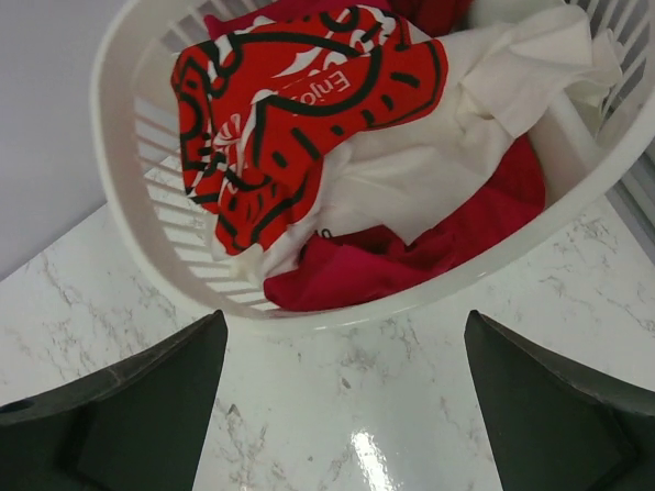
(1) Compared with the gripper, is the crimson shirt at x=418, y=258 farther left? Reply YES or NO.
Solution: NO
(2) To bring the red Coca-Cola shirt at x=291, y=99 to the cream-white shirt at x=440, y=143, should the robot move it toward the left or the right side of the image?
Solution: right
(3) Which direction on screen, down or up, brings the red Coca-Cola shirt at x=291, y=99 to the crimson shirt at x=418, y=258?
Solution: down
(4) After a forward step of 31 centimeters, would the gripper's fingertips sit beyond the red Coca-Cola shirt at x=291, y=99? Reply YES or NO.
Solution: YES
(5) When the crimson shirt at x=418, y=258 is moved to the cream-white shirt at x=440, y=143, is the motion up or down in the image?
Solution: up
